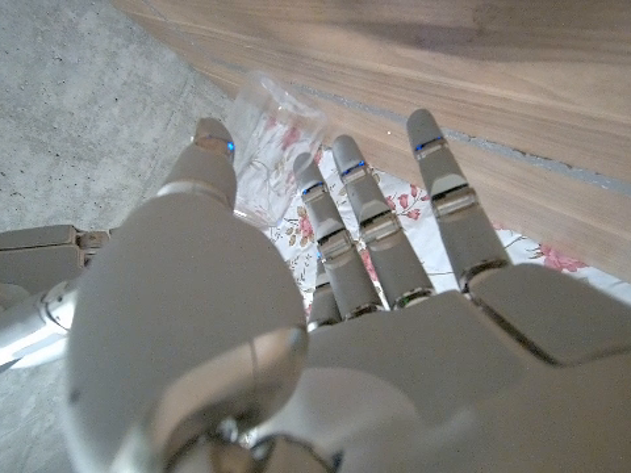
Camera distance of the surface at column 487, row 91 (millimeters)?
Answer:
192 millimeters
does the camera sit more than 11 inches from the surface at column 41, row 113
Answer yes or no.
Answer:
Yes
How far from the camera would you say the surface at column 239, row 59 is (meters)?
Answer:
0.42 meters
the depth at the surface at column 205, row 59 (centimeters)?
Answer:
54 centimeters
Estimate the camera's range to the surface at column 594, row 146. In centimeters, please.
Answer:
18 centimeters
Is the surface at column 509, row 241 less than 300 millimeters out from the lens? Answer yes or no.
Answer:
No
